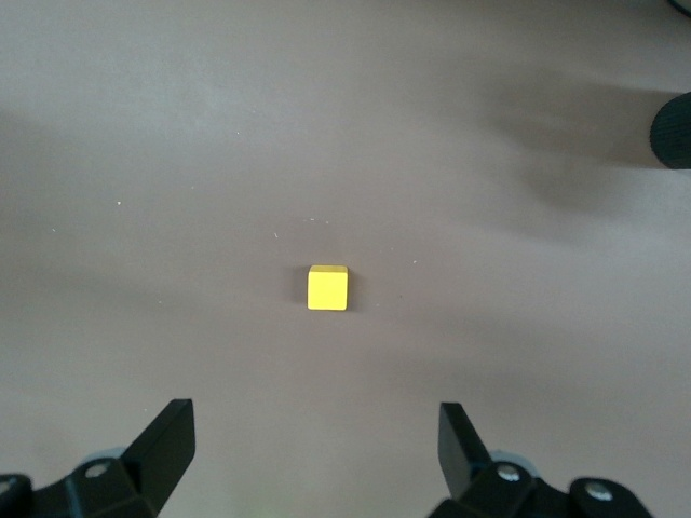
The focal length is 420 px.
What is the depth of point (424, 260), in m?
0.576
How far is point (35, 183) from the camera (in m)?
0.567
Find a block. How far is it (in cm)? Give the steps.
Location: (327, 287)
Endpoints: (307, 287), (348, 287)
Apparent span = 348 - 307 = 41 px
Actual span ≈ 5.2 cm
Distance from the camera = focal length · actual span / apparent span = 420 · 5.2 / 41 = 53.3 cm
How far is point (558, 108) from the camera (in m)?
0.539
